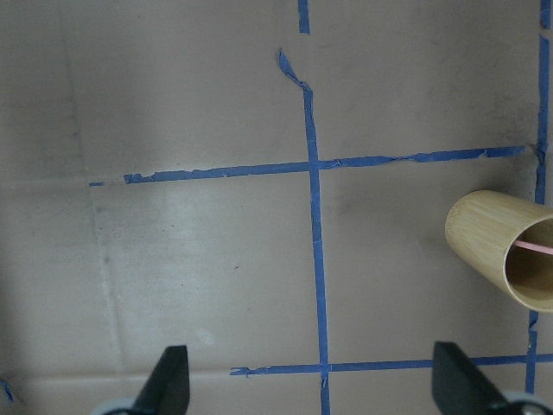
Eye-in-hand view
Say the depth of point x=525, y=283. ~35.7 cm.
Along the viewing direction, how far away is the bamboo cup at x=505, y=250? ~30.8 cm.
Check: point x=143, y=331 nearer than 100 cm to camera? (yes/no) Yes.
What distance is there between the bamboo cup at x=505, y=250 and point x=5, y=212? ~51.4 cm.
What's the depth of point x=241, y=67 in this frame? ~41.5 cm.
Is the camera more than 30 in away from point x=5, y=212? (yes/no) No.
